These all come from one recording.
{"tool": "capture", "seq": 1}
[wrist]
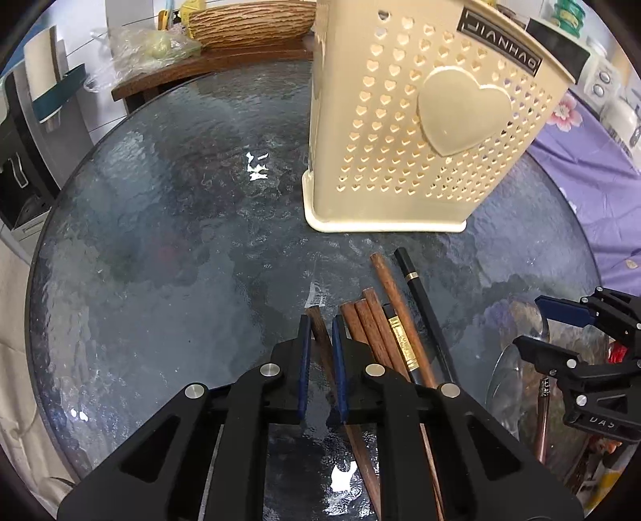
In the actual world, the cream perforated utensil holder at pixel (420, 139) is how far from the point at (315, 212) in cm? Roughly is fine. about 8 centimeters
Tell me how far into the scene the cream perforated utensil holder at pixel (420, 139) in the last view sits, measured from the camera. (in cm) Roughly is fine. about 10 centimeters
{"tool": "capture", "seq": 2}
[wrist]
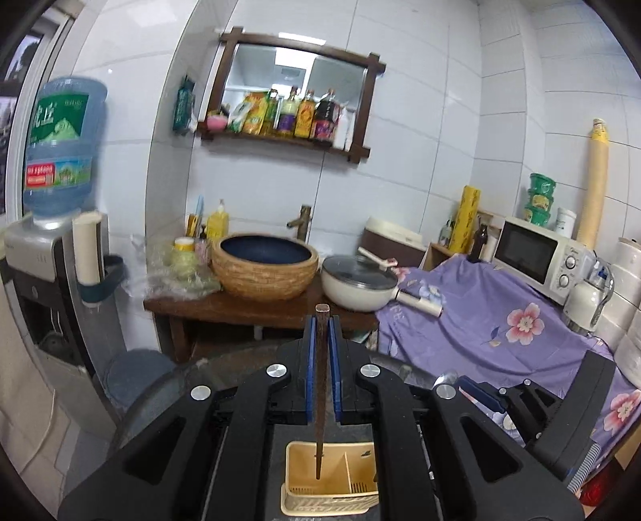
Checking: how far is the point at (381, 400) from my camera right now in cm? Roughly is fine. about 6 centimeters
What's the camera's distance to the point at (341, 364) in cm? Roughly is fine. about 8 centimeters
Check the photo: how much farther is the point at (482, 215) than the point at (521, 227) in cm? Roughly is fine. about 25 centimeters
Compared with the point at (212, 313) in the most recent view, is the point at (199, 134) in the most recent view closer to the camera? no
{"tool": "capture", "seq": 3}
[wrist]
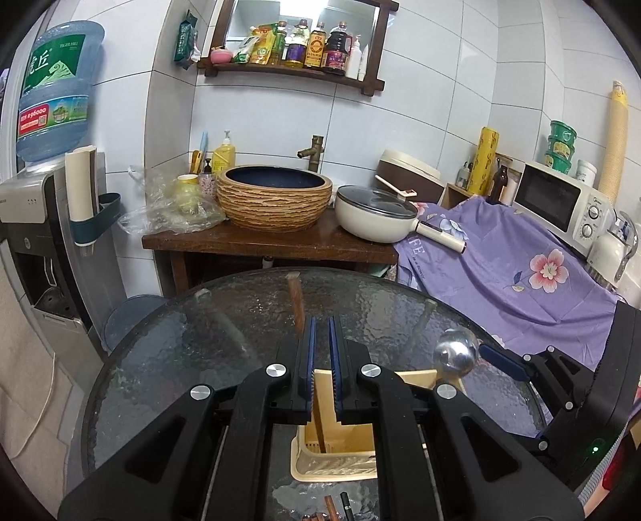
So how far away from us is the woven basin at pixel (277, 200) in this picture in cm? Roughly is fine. about 64 centimeters
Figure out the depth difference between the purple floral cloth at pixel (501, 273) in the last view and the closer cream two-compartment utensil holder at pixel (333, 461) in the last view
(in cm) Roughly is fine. about 57 centimeters
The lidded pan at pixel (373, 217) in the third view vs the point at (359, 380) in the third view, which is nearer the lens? the point at (359, 380) in the third view
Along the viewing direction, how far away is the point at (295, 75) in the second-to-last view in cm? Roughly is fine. about 87 centimeters
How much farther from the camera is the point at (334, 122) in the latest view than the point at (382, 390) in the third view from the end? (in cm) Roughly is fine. 86 centimeters
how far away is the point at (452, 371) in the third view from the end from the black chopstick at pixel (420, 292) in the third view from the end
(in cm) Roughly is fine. about 5 centimeters
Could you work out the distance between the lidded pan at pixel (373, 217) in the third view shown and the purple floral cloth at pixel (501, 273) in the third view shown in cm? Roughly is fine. about 51 centimeters
